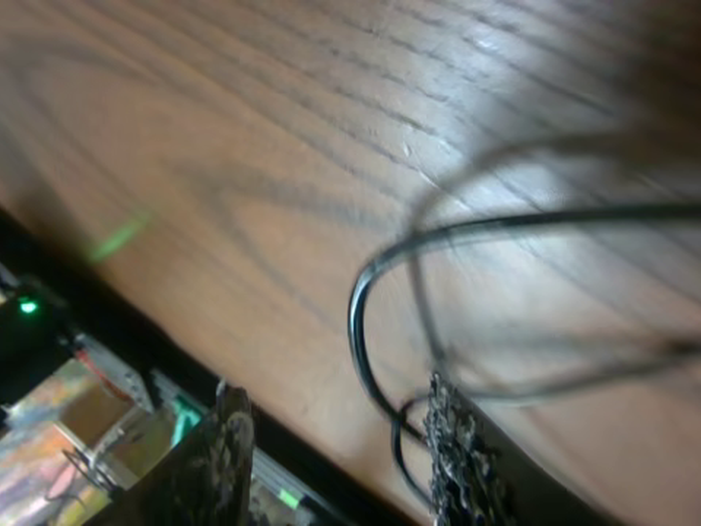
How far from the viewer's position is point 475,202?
0.365ft

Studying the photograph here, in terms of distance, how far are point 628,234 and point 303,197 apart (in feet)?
0.280

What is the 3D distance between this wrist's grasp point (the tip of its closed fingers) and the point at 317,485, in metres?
0.208

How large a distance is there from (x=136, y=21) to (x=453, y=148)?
0.334 ft

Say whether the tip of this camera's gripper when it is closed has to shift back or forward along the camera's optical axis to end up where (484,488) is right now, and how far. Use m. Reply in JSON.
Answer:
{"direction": "back", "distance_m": 0.031}

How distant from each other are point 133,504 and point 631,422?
0.400ft

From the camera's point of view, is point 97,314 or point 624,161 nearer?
point 624,161

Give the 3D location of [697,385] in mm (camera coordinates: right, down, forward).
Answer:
(77, 27, 109)

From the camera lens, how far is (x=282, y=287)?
183 mm

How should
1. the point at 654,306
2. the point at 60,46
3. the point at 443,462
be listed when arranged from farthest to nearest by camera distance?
1. the point at 60,46
2. the point at 654,306
3. the point at 443,462

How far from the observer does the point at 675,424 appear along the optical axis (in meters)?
0.119

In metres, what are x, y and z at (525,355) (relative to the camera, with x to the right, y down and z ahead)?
(0.048, 0.025, 0.132)

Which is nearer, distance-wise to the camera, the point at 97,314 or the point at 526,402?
the point at 526,402

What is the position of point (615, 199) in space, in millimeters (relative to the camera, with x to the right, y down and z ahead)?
(51, -12, 93)

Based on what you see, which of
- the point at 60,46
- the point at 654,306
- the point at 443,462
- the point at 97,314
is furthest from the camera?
the point at 97,314

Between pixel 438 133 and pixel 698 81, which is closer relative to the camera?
pixel 698 81

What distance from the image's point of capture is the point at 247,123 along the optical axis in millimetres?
136

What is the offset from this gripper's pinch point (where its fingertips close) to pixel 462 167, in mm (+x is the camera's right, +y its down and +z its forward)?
(30, -56, 13)

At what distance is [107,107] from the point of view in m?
0.173

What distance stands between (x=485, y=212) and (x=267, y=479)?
25.6cm

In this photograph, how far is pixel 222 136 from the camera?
0.147 meters

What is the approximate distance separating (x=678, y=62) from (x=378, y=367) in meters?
0.131

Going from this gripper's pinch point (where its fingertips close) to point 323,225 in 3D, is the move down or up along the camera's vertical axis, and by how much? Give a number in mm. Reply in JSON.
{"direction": "up", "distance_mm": 46}

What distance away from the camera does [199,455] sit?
2.83 inches

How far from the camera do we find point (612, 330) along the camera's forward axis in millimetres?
112

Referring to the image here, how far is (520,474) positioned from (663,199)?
0.192ft

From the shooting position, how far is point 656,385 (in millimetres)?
115
